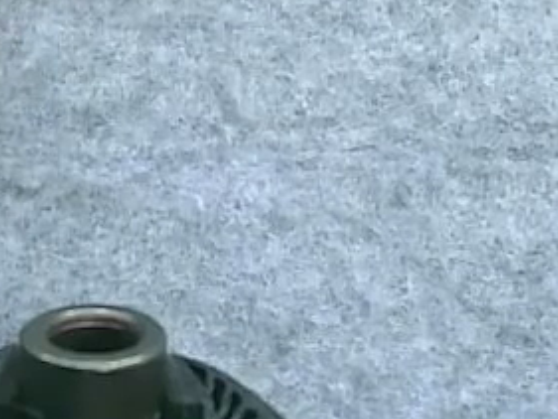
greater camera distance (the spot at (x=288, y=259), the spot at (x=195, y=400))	the spot at (x=288, y=259)
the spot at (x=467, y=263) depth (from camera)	19.6 cm
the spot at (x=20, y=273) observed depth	19.0 cm
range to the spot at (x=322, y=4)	22.0 cm
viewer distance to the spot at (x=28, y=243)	19.2 cm
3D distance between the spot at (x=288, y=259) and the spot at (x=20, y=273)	5.8 cm
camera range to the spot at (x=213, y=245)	19.5 cm
